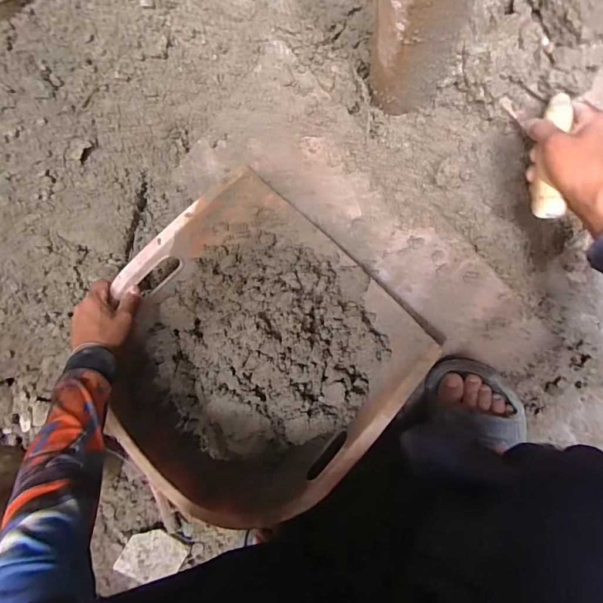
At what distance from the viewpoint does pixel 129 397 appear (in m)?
0.601

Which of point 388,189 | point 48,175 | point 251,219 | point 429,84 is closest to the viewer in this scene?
point 429,84

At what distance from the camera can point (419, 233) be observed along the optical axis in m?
0.541

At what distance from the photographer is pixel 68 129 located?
0.643 metres

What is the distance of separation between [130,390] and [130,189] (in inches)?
12.73

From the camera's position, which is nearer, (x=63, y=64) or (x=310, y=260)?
(x=310, y=260)

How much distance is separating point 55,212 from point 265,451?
0.518 metres

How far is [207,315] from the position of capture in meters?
0.599

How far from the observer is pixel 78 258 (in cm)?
71.3

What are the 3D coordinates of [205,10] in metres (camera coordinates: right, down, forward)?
(-0.137, -0.414, 0.576)

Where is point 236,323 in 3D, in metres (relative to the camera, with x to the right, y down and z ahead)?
(-0.084, 0.028, 0.518)

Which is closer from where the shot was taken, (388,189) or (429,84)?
(429,84)

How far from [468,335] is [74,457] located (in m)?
0.487

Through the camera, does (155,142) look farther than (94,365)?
Yes

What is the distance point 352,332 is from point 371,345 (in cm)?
3.1

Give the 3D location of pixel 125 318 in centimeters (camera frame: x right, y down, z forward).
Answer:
(-23.9, 2.3, 55.0)

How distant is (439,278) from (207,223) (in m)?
0.339

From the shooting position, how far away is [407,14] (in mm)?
337

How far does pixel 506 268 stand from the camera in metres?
0.528

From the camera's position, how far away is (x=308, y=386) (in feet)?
1.802

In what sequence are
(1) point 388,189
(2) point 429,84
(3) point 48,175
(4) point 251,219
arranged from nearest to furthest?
(2) point 429,84, (1) point 388,189, (4) point 251,219, (3) point 48,175

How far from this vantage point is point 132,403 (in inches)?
23.67

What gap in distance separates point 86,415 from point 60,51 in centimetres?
56.3
